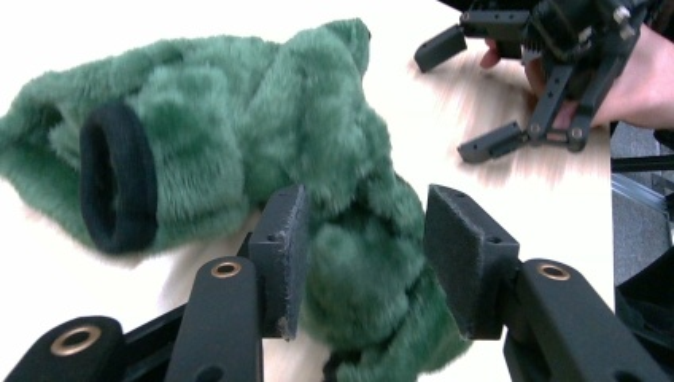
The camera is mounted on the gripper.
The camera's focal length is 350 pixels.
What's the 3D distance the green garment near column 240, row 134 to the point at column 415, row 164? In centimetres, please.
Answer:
14.1 cm
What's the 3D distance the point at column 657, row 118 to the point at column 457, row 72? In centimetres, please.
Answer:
15.2 cm
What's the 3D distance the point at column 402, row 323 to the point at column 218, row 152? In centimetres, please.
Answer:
9.7 cm
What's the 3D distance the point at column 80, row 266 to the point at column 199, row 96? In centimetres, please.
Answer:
10.8 cm
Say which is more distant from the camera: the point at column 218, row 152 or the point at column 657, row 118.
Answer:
the point at column 657, row 118
